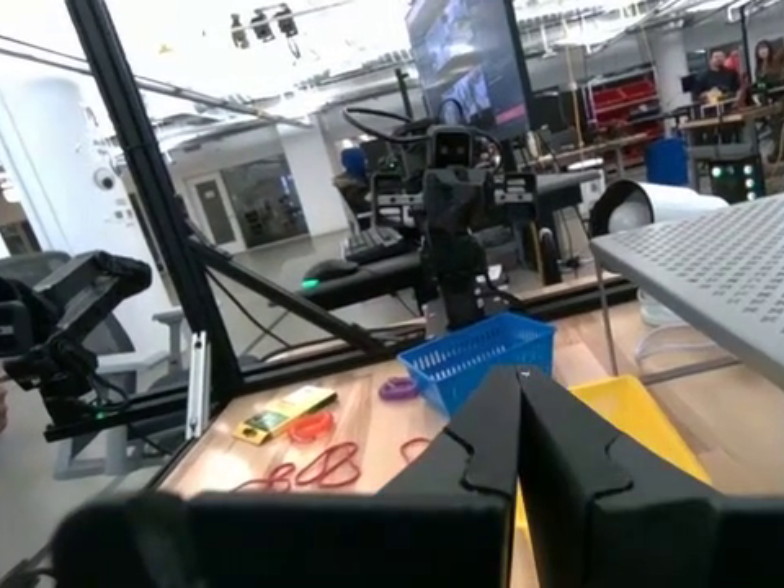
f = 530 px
The distance from the fingertips to the yellow bin at (x=618, y=397) is 33.1 cm.
Ignoring sideways offset, the blue bin at (x=451, y=378) is ahead of the fingertips along the gripper's axis by 36.9 cm.
In the photo, the blue bin at (x=451, y=378) is found to the left of the gripper.
